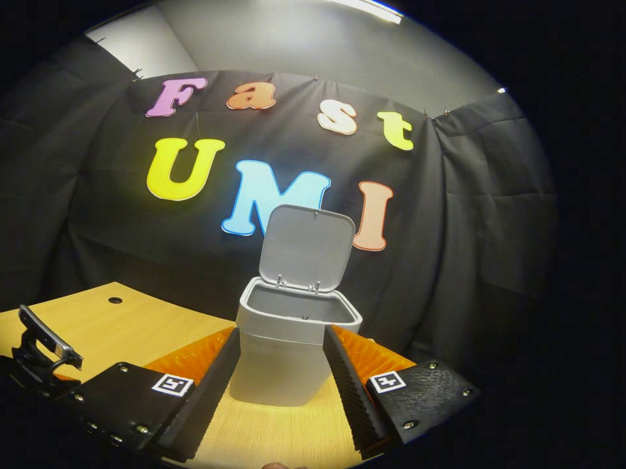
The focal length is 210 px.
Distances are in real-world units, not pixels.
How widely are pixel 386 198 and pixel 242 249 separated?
58.2 cm

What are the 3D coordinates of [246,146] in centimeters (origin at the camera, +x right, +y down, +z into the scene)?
(-23.2, -36.9, 67.0)

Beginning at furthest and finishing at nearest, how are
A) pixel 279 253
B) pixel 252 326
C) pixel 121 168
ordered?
pixel 121 168 > pixel 279 253 > pixel 252 326

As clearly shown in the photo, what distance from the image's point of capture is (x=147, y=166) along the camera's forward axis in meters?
0.568

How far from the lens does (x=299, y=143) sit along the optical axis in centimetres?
71.4

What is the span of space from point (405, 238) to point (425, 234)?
0.114 metres

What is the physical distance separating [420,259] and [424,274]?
84mm

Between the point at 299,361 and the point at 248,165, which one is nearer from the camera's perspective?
the point at 299,361

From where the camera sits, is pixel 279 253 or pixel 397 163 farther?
pixel 397 163

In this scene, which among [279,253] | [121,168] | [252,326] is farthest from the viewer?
[121,168]

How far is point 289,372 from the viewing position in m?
0.255

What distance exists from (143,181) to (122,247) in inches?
12.21

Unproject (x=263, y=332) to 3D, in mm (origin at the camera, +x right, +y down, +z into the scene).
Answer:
(-63, 150, 245)

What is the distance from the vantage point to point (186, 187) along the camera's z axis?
2.016 feet

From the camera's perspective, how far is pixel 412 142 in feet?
2.746

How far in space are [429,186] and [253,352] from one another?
0.960 meters

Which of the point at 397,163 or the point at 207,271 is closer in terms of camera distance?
the point at 207,271

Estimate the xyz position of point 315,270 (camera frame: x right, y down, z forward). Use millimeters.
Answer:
(8, 91, 456)

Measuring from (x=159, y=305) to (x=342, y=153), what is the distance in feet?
3.017

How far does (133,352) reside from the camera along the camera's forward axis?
0.257 m

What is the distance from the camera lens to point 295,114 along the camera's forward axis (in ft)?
2.349

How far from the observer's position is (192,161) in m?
0.621

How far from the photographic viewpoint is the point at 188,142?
615 mm
